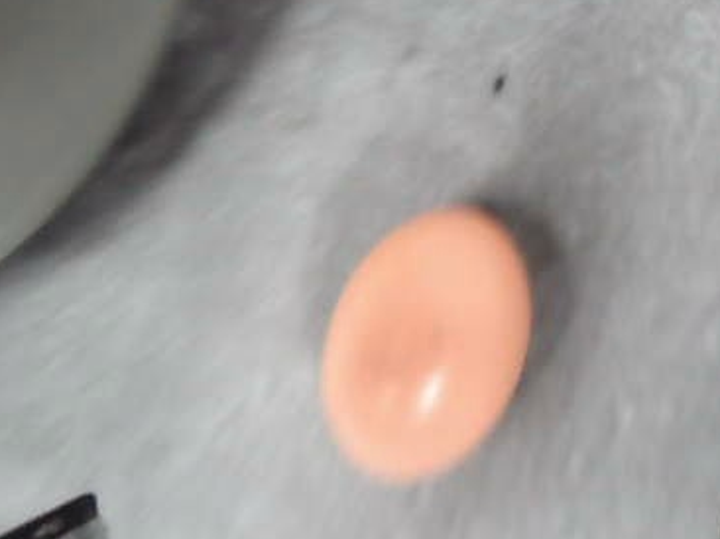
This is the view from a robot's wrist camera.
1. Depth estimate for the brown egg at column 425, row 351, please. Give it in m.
0.182 m.
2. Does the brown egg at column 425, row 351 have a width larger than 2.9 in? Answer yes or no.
No.
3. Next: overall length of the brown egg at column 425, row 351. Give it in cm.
6.1 cm.
